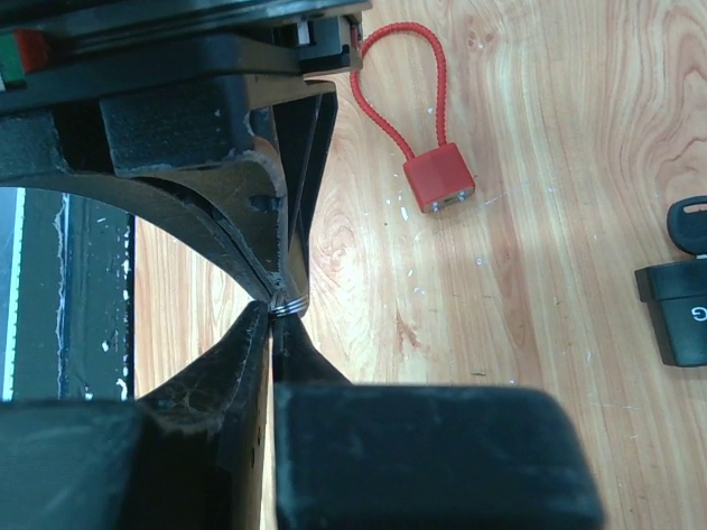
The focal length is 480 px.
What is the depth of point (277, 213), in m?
0.112
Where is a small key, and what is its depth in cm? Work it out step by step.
Location: (704, 230)
Edge pixels: (700, 196), (706, 255)
Size in pixels = √((706 - 700)² + (255 - 196)²) = 59 px
Physical size ≈ 2.9 cm
Distance from the camera = focal length × physical size / size in pixels = 480 × 2.9 / 59 = 23.6 cm
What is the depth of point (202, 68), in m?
0.067
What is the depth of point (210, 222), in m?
0.118
